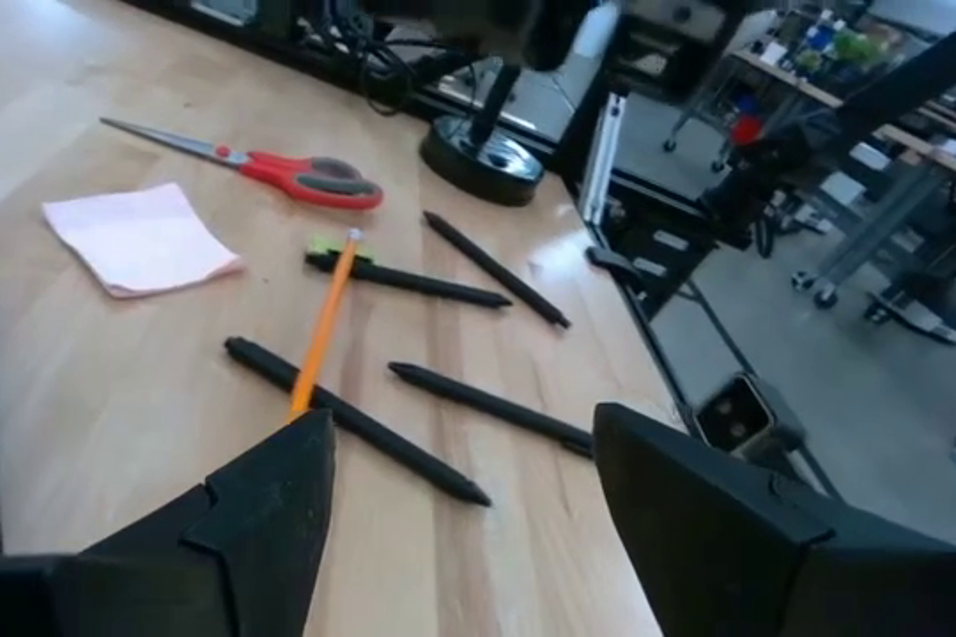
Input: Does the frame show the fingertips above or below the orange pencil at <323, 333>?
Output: below
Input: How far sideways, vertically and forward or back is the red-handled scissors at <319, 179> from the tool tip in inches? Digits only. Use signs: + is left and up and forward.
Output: +2.9, +0.5, +12.7
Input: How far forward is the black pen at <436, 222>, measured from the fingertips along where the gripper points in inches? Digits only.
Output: 13.7
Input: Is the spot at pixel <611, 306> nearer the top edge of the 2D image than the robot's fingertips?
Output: yes
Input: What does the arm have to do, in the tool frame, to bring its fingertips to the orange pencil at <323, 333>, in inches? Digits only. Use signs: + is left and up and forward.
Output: +2.1, -2.0, +7.0
